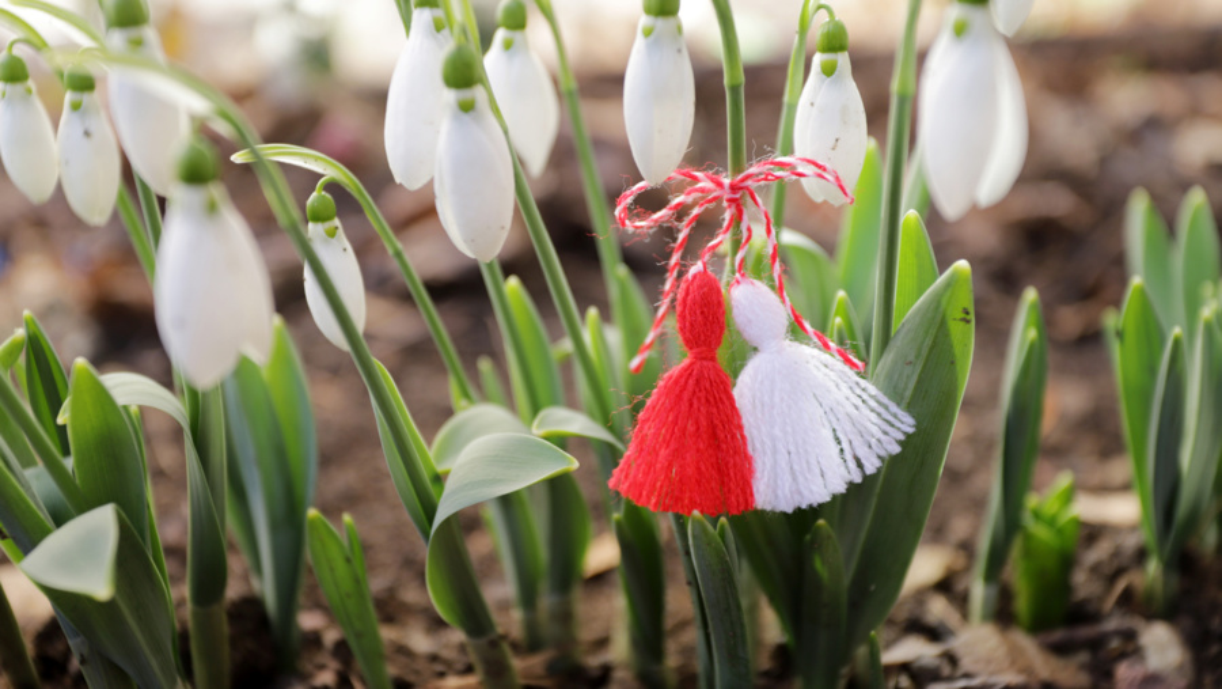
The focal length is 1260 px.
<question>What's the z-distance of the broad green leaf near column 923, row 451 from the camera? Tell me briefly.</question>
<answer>The camera is 8.3 inches from the broad green leaf near column 923, row 451.</answer>
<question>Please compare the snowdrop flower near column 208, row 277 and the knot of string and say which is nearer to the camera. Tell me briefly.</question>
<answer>The snowdrop flower, I think.</answer>
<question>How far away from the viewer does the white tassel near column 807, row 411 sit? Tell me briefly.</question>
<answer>Estimated at 7.6 inches.</answer>
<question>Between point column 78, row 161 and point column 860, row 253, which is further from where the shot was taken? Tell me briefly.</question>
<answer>The farther one is point column 860, row 253.</answer>
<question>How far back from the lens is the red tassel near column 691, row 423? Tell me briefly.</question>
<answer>The red tassel near column 691, row 423 sits about 7.6 inches away.</answer>
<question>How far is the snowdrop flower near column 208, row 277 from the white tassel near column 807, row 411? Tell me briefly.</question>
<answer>Roughly 3.5 inches in a straight line.</answer>
